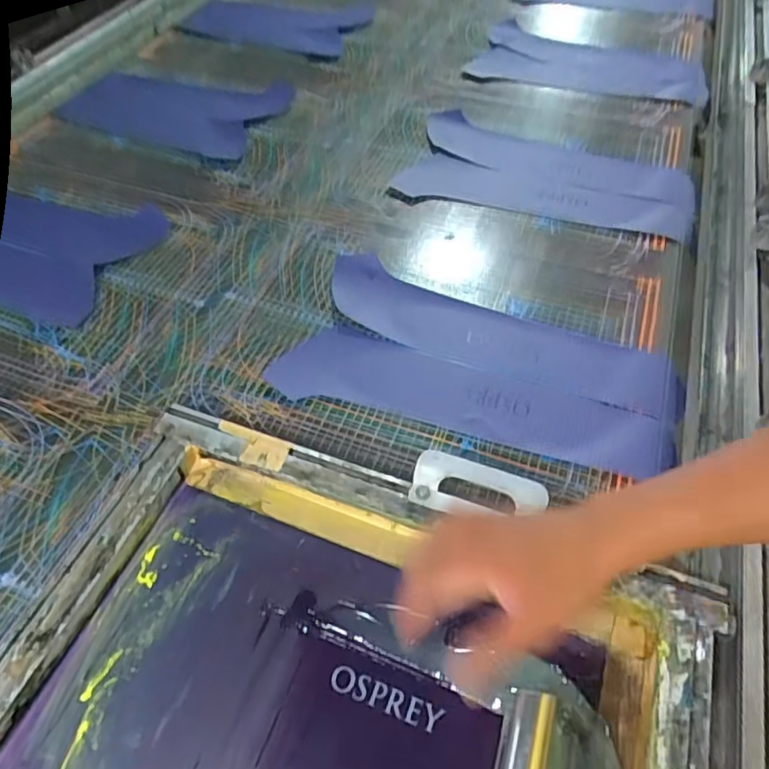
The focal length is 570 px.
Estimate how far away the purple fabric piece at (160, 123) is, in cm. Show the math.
Endpoints: (68, 101), (278, 114)
Physical size: about 36.4 cm
Size in the image = sqrt((278 - 68)^2 + (114 - 101)^2) = 210 px
Distance = focal length * physical size / size in the image = 570 * 36.4 / 210 = 98.8 cm
